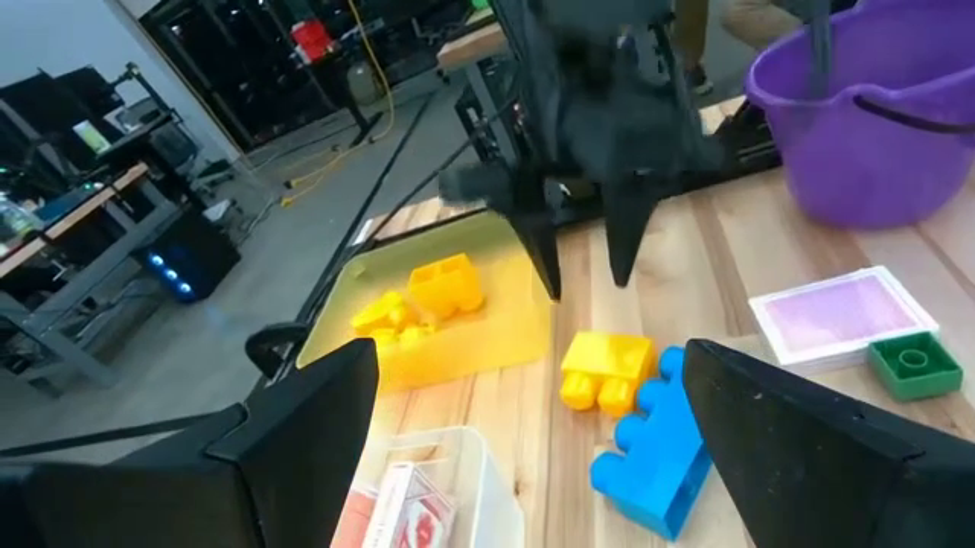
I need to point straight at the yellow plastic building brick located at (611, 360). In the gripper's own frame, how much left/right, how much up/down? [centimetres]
It's 8.1 cm to the right and 13.0 cm down in the gripper's frame.
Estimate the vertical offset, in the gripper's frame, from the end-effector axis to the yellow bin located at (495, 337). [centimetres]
The gripper's vertical error to the yellow bin located at (495, 337), expressed in its own frame, is 14.0 cm down.
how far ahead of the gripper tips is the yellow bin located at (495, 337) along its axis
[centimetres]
It's 29.1 cm.
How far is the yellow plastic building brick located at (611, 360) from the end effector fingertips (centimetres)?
Approximately 28.1 cm.
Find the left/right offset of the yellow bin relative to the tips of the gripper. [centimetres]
I'd say 0.7 cm to the left.
